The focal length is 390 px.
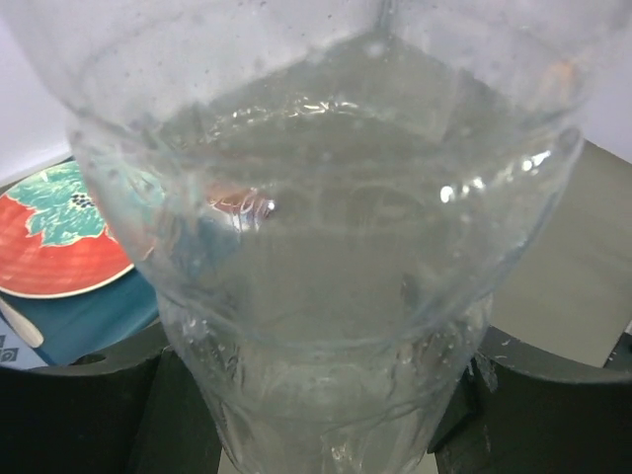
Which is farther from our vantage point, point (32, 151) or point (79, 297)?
point (32, 151)

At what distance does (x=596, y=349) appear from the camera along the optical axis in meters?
0.46

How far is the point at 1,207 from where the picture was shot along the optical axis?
0.48 meters

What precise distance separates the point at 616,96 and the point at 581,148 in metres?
0.10

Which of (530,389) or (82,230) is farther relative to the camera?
(82,230)

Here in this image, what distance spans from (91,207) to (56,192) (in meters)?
0.06

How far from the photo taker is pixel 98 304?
1.437ft

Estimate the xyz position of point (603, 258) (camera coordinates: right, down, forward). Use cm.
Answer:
(40.0, 2.9, 54.0)

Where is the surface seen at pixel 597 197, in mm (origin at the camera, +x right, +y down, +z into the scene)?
(444, -64, 612)

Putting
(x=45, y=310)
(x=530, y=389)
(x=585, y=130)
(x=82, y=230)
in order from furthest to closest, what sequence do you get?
(x=585, y=130) > (x=82, y=230) > (x=45, y=310) > (x=530, y=389)

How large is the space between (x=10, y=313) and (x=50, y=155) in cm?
26.8

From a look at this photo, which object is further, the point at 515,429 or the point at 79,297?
the point at 79,297

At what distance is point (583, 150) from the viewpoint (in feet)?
2.25

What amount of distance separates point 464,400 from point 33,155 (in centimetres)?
68.8

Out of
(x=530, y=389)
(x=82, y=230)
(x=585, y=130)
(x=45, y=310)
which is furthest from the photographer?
(x=585, y=130)

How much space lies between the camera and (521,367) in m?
0.07

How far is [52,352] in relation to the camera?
40.4 centimetres

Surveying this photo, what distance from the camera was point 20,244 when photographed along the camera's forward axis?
1.525 feet

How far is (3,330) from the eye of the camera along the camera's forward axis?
0.41 m

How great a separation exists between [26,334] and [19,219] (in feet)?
0.52

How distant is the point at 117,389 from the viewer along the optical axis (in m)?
0.06

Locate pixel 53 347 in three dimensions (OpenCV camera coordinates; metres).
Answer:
(-0.285, 0.117, 0.407)
